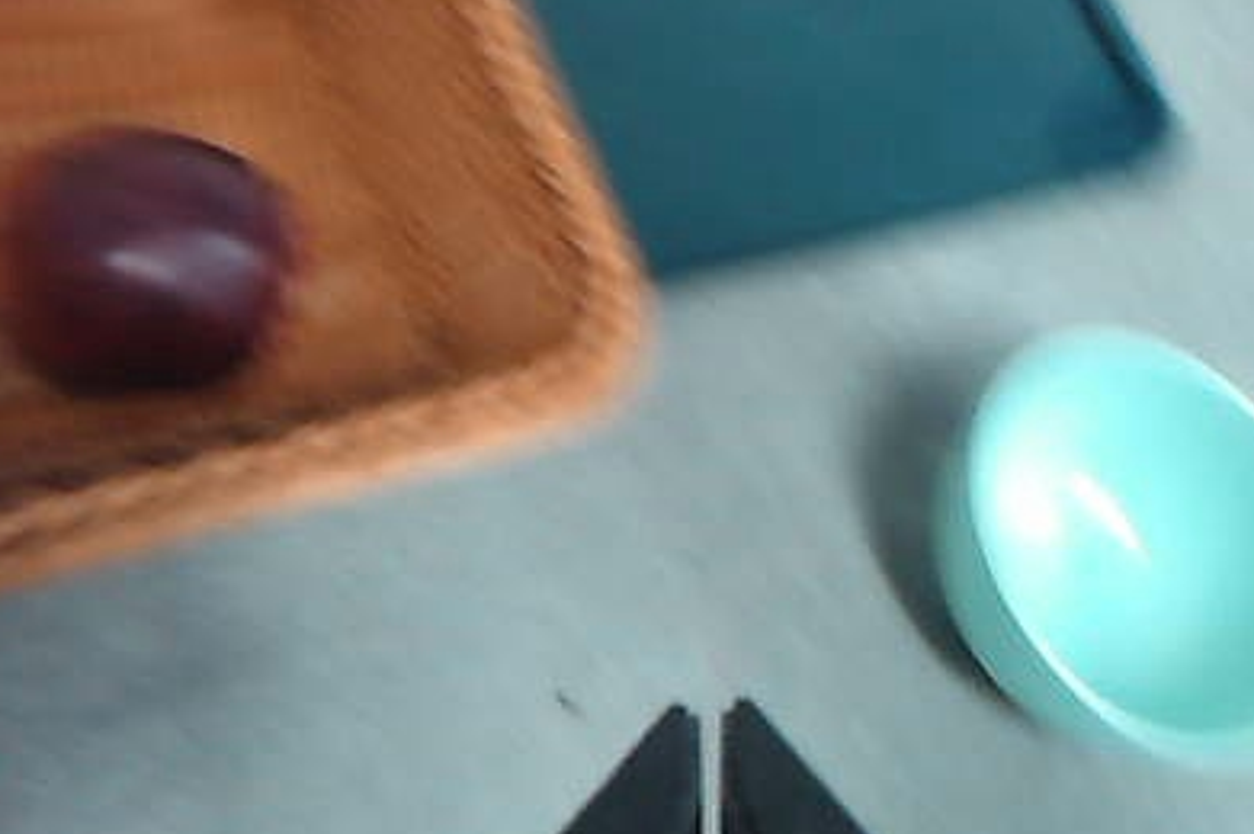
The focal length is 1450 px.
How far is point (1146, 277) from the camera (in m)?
0.52
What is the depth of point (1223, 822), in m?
0.43
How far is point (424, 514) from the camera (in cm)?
37.2
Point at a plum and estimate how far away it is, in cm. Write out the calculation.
Pixel: (149, 255)
Edges: (145, 132), (156, 388)
Size in the image = √((156 - 145)² + (388 - 132)²) = 256 px
Real size ≈ 5.5 cm
Depth = focal length · real size / size in the image = 1450 · 5.5 / 256 = 31.2 cm
